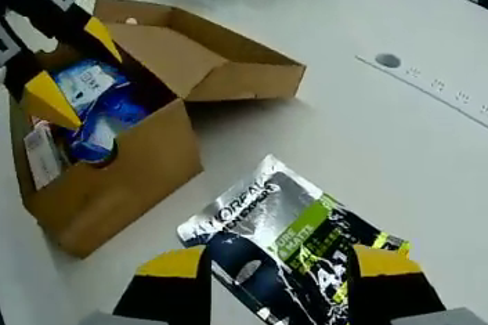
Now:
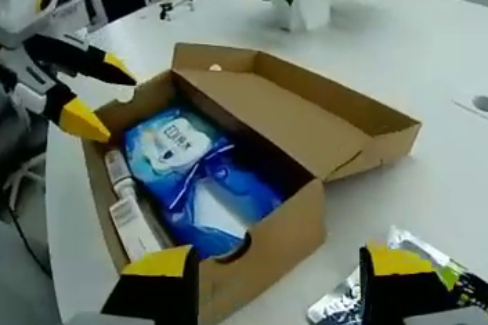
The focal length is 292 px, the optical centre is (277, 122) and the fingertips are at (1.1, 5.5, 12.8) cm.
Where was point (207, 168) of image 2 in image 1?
[106, 102]
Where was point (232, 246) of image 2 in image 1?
[104, 156]
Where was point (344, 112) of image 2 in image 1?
[220, 49]
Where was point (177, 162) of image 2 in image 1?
[85, 100]
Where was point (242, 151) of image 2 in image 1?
[136, 88]
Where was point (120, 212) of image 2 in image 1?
[32, 139]
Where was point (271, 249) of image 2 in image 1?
[141, 167]
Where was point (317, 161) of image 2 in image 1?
[186, 87]
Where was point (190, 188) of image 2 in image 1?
[89, 119]
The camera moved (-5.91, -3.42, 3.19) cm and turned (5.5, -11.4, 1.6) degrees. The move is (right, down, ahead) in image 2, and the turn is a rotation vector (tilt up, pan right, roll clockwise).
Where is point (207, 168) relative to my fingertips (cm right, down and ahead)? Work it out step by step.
In image 1: (106, 102)
Lens distortion: too large to triangulate
Estimated depth: about 27.9 cm
Right of the camera: about -6.9 cm
Down from the camera: about 4.5 cm
From the fingertips = (right, down, depth) - fingertips = (-6.9, 4.5, 27.9) - (1.1, 5.5, 12.8) = (-8.0, -1.0, 15.1) cm
Between the fingers? no
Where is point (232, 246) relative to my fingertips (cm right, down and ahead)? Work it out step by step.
In image 1: (104, 156)
Lens distortion: large, but it has little effect on this depth
Corrected for the turn = (104, 156) rotated by (-5.5, 11.4, -1.6) degrees = (174, 184)
Shift in y = 184 - 246 = -62 px
Pixels from centre = 184 - 122 = 62 px
Depth = (focal length * move down - pixels from centre * move ahead) / shift = (292 * (-3.42) - 62 * 3.19) / (-62) = (-998.64 - 197.78) / (-62) = -1196.42 / (-62) = 19.3 cm
Right of the camera: about -3.2 cm
Down from the camera: about 8.9 cm
From the fingertips = (right, down, depth) - fingertips = (-3.2, 8.9, 19.3) - (1.1, 5.5, 12.8) = (-4.3, 3.4, 6.5) cm
Between the fingers? no
